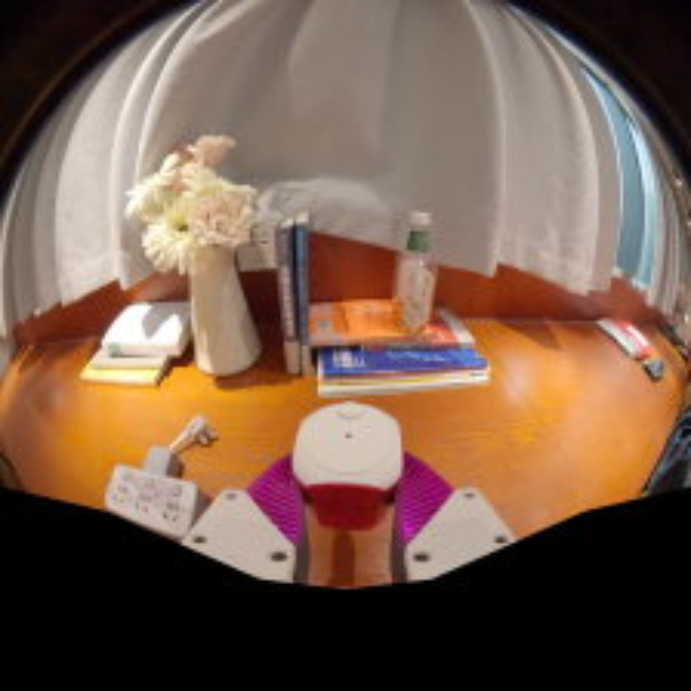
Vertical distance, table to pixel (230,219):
25.6 centimetres
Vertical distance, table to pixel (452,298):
5.4 centimetres
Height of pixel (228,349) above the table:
4.9 centimetres
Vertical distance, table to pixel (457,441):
0.0 centimetres
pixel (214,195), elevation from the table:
29.1 centimetres
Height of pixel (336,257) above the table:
14.6 centimetres
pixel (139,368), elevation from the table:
2.1 centimetres
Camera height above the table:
28.5 centimetres
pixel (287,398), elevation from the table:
0.0 centimetres
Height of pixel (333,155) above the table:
35.4 centimetres
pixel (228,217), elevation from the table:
26.0 centimetres
